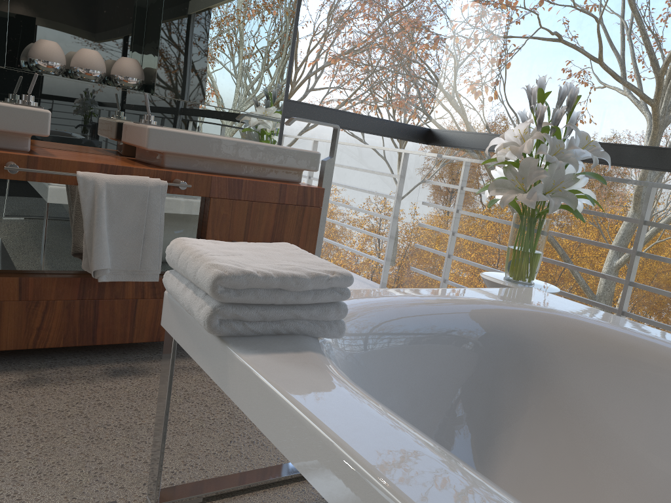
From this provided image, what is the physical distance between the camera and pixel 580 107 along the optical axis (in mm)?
4648

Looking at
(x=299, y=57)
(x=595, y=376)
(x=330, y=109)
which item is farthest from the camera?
(x=299, y=57)

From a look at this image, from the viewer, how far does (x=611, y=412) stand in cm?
155

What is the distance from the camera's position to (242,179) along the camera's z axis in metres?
2.27

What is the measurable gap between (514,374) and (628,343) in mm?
318

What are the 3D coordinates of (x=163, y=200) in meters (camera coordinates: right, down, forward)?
(-0.60, -0.16, 2.03)

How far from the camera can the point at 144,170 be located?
80.8 inches

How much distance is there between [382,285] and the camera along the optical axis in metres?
8.41

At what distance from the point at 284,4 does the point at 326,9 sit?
280 cm

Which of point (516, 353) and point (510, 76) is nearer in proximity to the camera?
point (516, 353)

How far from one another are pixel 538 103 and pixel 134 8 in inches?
69.3

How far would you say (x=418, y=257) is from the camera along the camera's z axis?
5654 cm

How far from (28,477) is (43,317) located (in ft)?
2.36

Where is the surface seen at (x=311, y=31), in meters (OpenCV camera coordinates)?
(-0.22, -1.95, 5.28)

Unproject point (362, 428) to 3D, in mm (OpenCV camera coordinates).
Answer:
(36, 249, 794)

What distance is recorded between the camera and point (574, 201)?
209 centimetres

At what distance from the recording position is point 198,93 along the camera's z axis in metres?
2.55

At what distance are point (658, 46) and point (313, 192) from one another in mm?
15073

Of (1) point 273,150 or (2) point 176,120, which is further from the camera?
(2) point 176,120

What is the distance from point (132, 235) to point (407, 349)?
3.45 ft

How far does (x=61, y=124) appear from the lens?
2293 mm

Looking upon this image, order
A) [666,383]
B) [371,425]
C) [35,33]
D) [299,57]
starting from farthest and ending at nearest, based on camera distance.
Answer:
[299,57], [35,33], [666,383], [371,425]

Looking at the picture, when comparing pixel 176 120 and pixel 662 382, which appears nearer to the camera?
pixel 662 382
